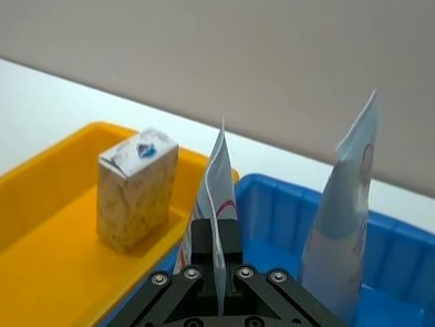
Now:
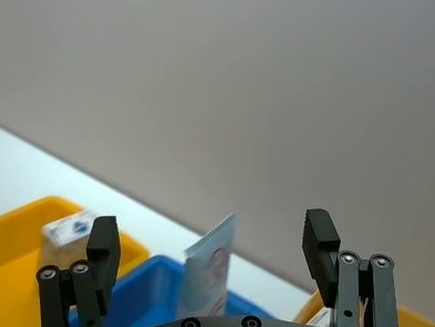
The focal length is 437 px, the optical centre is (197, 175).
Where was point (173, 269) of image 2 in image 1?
[274, 189]
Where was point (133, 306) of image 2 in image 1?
hidden
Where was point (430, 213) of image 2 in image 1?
out of view
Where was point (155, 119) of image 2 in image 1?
[205, 8]
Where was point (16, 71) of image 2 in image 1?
out of view
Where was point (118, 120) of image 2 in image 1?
[156, 21]
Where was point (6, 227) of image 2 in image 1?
[48, 169]
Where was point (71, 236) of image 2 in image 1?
[137, 164]
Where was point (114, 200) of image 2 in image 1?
[165, 122]
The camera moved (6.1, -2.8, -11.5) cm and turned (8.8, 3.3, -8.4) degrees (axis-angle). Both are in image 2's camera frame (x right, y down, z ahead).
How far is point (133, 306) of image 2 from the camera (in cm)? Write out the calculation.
Same point in image 1: hidden, so can't triangulate
Depth ≈ 45.5 cm
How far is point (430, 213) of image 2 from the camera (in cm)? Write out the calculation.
Same point in image 1: out of view, so can't triangulate
Depth ≈ 41.6 cm
